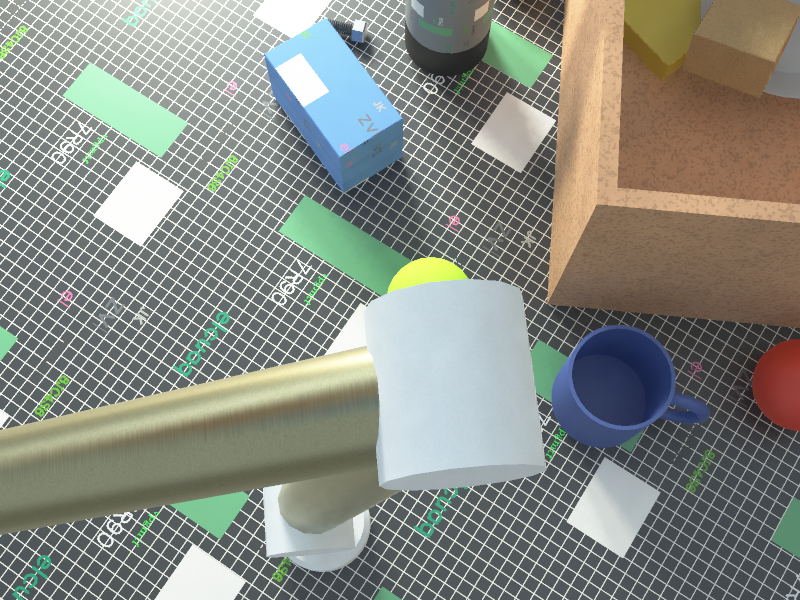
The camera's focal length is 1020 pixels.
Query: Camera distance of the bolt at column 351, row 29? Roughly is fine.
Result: That's 914 mm.
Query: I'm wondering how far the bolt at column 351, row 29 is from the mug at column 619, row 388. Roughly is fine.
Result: Around 396 mm.
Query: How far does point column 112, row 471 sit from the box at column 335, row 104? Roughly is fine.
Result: approx 505 mm
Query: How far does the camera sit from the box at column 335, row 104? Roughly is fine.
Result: Its depth is about 825 mm.
